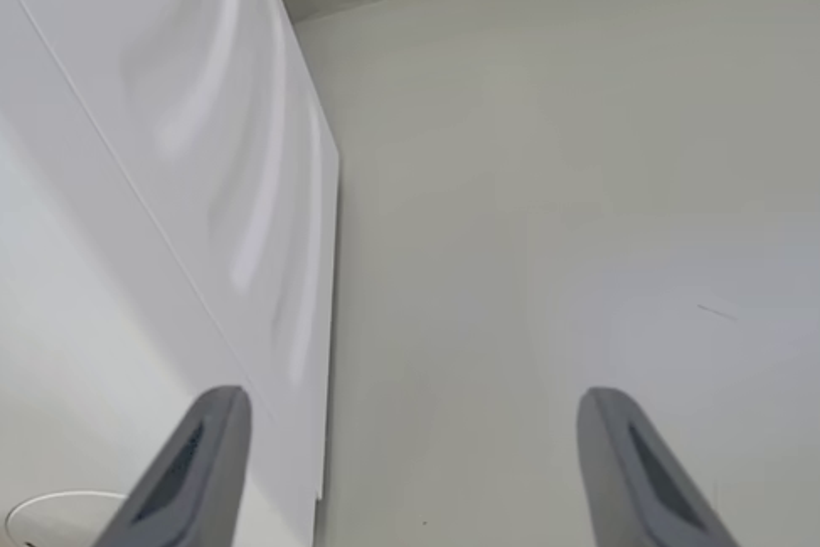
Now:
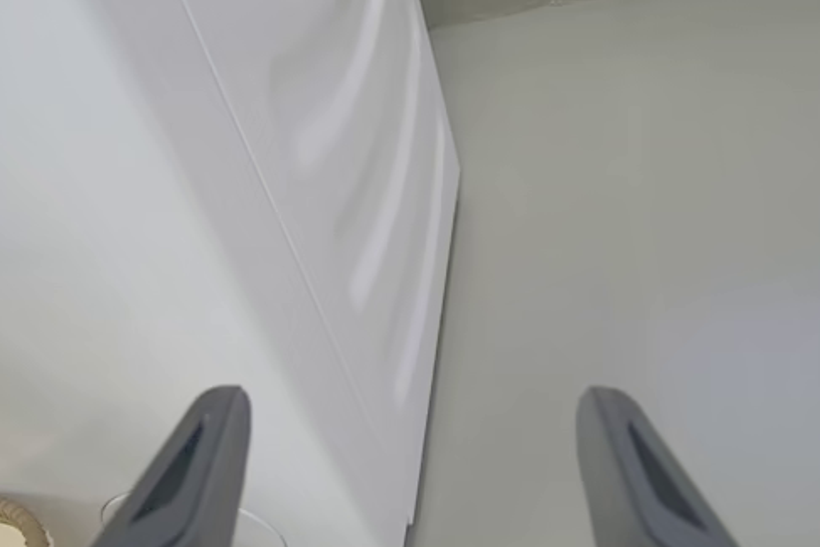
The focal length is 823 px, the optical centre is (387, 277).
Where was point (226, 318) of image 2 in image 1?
[106, 316]
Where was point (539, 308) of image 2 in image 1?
[426, 278]
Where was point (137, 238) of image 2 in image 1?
[2, 238]
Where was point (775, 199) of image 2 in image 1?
[634, 153]
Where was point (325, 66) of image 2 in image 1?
[184, 59]
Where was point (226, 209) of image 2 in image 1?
[89, 202]
